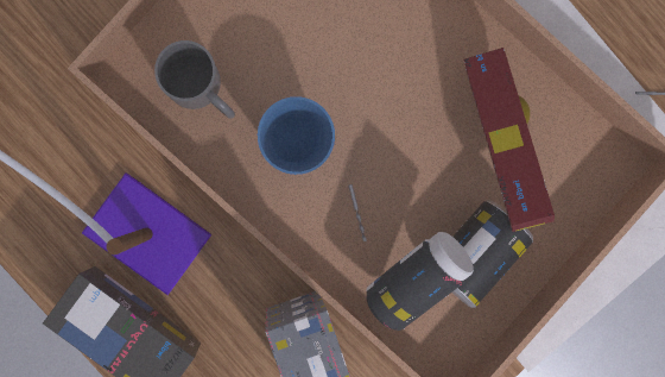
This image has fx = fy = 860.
1. Distance of the mug at (190, 76) relative to the can at (488, 250)? In millimeters, please. A rough figure will do. Number only.
409
2. Find the depth of the box at (508, 140). In millimeters, please. A rough figure will do. Number only.
972
3. Range to the jar at (418, 281)? In millimeters, please. A rough figure will do. Number only.
946
4. What distance is there between the spot at (171, 240) and the box at (508, 140)? In millimeters, please. A rough figure will do. Number only.
411
5. Determine the distance from the jar at (418, 281) to the spot at (660, 157). In millimeters, please. A rough figure will do. Number only.
346
6. What depth would a depth sensor at the camera report for the mug at (190, 76)? In millimeters, please. A rough figure will do. Number only.
1038
7. Measure how far the spot at (145, 110) and the spot at (390, 194) are from each other. In millimeters, please. A rough figure will do. Number only.
316
8. How far does the camera sit from the can at (488, 250)? In millimeters, please. A rough figure will do. Number only.
995
